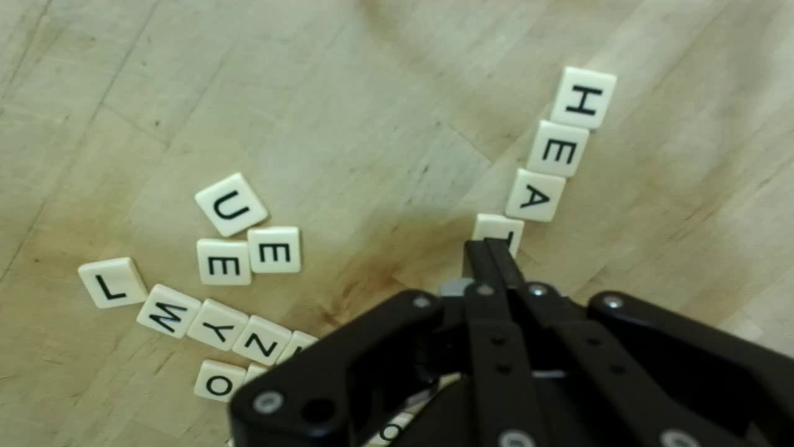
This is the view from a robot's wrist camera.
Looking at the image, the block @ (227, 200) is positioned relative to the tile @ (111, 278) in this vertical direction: up.
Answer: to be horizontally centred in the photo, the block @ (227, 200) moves right.
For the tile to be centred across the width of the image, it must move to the right.
